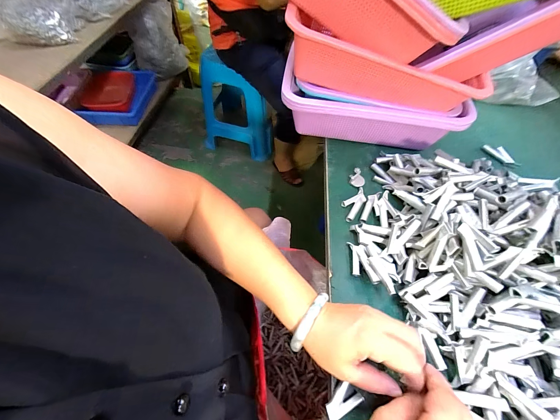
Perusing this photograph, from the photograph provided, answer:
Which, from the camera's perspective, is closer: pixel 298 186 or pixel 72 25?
pixel 72 25

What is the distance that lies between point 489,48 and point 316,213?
3.159ft

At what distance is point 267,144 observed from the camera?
4.202ft

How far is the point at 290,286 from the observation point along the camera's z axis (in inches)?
10.47

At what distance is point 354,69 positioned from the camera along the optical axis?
326 millimetres

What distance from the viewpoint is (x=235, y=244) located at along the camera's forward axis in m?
0.272

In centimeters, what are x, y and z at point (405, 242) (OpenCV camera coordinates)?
(16.3, 4.2, 31.0)

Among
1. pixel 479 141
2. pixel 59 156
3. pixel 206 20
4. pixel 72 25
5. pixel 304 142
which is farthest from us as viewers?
pixel 206 20

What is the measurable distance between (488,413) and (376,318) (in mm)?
140

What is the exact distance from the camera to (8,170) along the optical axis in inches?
4.76

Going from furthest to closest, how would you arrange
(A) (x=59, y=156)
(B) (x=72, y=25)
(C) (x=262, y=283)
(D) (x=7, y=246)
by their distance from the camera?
1. (B) (x=72, y=25)
2. (C) (x=262, y=283)
3. (A) (x=59, y=156)
4. (D) (x=7, y=246)

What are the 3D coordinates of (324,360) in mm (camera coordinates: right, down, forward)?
(43, 144, 229)

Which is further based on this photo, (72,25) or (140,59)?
(140,59)

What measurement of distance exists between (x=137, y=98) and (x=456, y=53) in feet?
5.040

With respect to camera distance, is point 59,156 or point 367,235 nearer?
point 59,156

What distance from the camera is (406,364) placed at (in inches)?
8.15

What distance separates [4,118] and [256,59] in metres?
0.939

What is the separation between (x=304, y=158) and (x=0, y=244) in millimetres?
1254

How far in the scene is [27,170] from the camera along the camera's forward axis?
12.6 centimetres

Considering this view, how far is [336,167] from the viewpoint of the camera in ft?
1.349

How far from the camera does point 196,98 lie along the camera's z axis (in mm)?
1597

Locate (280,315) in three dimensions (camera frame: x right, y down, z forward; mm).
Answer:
(0, 115, 261)

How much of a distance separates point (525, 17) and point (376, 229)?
0.287 meters
